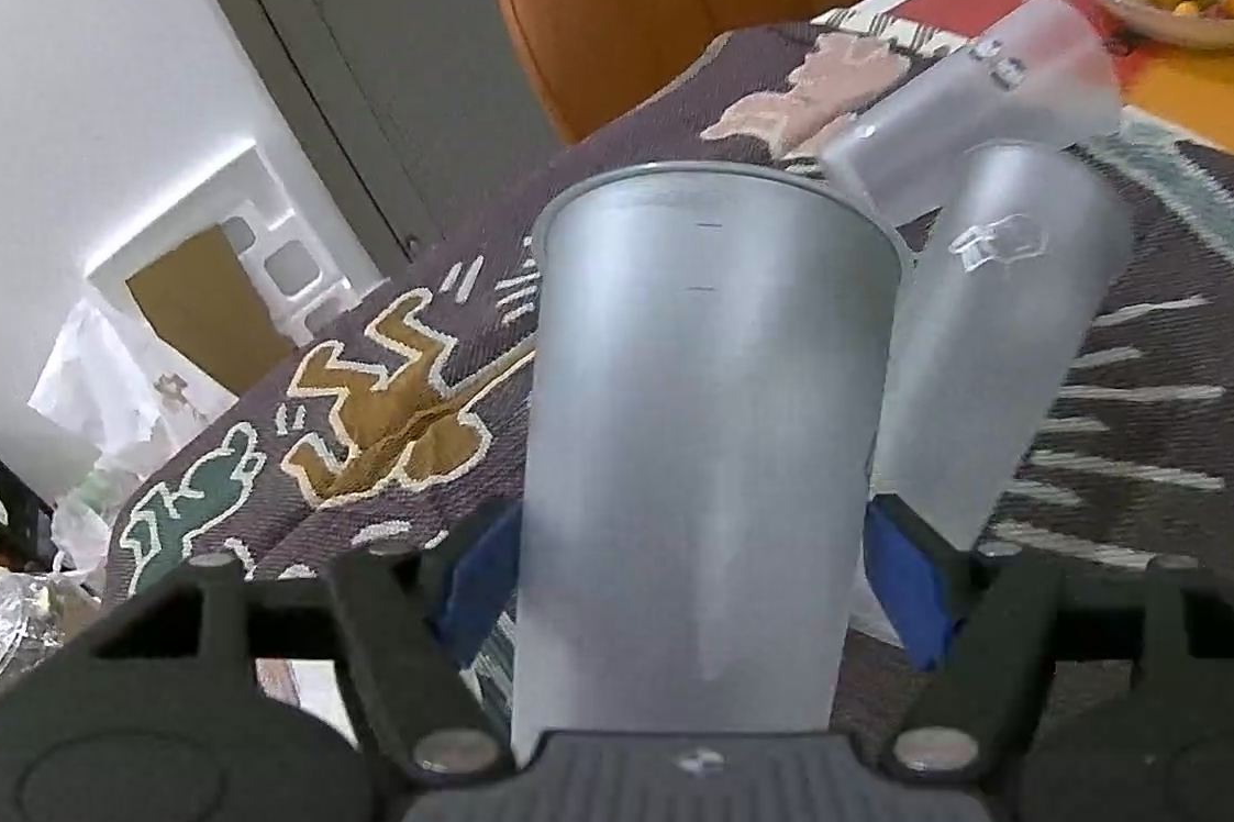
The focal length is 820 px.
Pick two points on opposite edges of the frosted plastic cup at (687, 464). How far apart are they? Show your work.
Real size ≈ 5.8 cm
Edges: (526, 454), (868, 476)
Size in the image = √((868 − 526)² + (476 − 454)²) = 343 px
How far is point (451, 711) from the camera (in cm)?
6.5
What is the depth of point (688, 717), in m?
0.115
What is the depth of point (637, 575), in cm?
12.0
